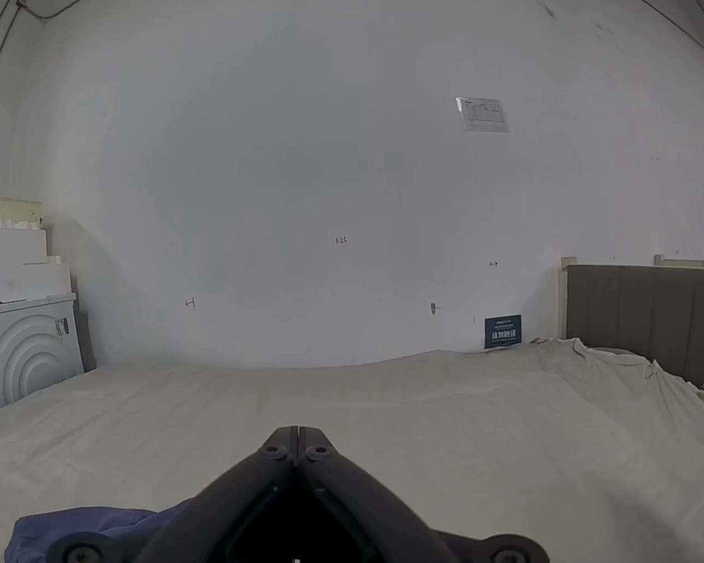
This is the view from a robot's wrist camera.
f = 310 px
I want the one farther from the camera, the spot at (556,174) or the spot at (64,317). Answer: spot at (556,174)
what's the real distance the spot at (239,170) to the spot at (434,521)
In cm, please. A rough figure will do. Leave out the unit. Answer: 126
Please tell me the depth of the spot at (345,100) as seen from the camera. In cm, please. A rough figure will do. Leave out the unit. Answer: 115
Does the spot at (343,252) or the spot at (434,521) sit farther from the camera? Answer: spot at (343,252)
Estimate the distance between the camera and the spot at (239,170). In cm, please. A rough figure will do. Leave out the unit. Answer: 115
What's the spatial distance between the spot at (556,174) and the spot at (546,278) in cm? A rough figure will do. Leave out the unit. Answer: 47
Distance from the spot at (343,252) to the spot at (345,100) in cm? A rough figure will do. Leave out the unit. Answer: 63
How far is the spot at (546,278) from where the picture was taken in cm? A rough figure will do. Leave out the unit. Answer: 121
